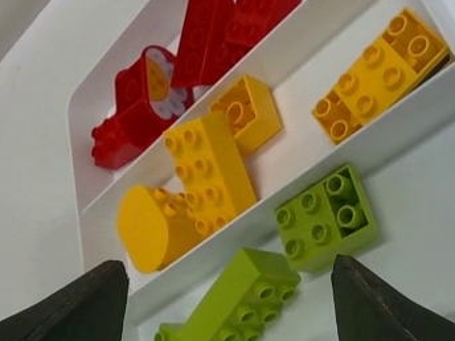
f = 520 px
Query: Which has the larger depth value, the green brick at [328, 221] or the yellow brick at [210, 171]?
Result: the yellow brick
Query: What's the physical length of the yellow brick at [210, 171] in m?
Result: 0.054m
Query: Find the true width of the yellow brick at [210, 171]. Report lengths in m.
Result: 0.035m
